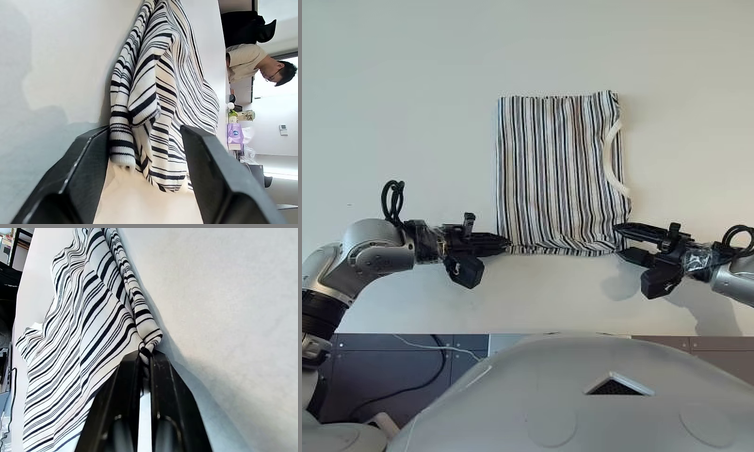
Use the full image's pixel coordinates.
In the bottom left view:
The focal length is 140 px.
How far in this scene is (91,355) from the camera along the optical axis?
0.438 feet

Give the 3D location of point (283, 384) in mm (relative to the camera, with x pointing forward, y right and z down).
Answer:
(62, 59, 16)

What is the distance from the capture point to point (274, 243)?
69 mm

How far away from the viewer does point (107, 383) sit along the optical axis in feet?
0.22

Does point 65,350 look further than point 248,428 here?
Yes

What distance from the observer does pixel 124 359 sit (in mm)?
79

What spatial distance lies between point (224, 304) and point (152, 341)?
0.05 metres

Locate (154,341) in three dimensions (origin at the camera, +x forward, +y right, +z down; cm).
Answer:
(9.5, 0.3, -0.4)

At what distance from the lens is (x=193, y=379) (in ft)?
0.28

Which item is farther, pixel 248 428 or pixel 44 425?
pixel 44 425

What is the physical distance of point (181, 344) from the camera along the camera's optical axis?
0.301ft

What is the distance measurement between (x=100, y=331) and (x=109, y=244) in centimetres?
9.4

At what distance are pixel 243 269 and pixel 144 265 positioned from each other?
3.09 inches

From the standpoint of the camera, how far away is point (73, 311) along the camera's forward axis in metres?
0.19

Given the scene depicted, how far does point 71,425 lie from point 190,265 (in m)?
0.19

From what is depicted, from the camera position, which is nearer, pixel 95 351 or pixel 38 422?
pixel 95 351

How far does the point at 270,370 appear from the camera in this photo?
65mm

